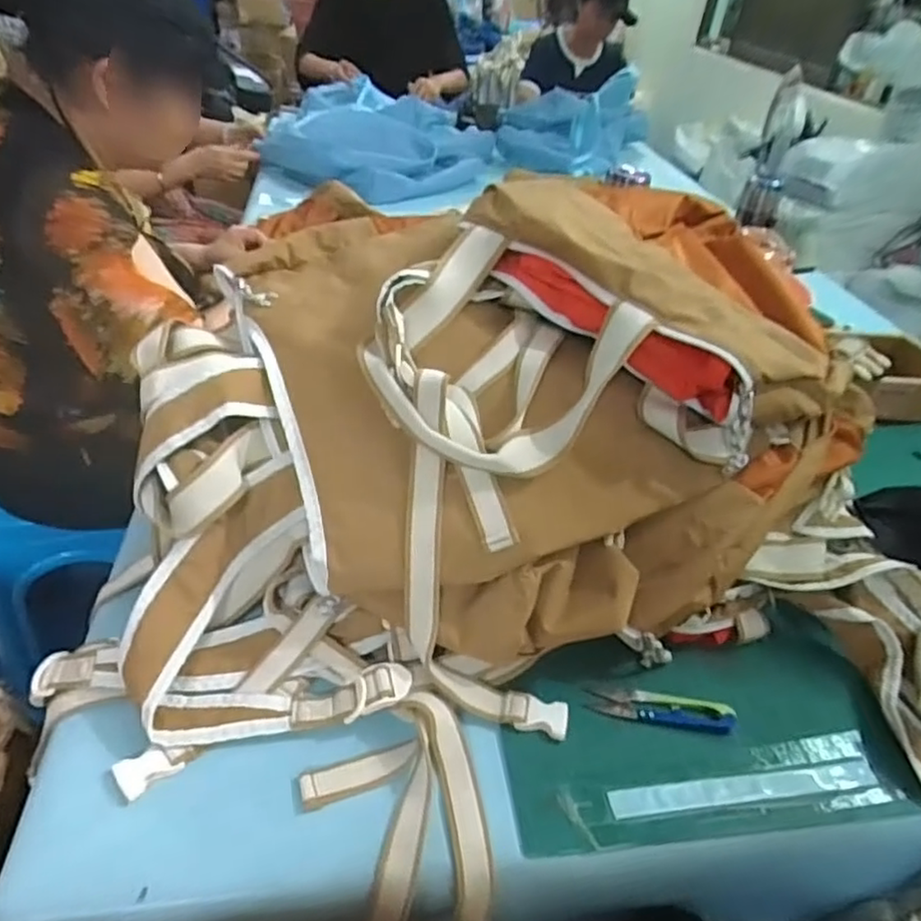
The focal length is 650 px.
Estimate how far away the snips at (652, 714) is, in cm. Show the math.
Endpoints: (587, 693), (736, 717)
Real size ≈ 12.3 cm
Size in pixels = √((736 - 587)² + (717 - 693)²) = 151 px
Depth = focal length · real size / size in pixels = 650 · 12.3 / 151 = 52.9 cm
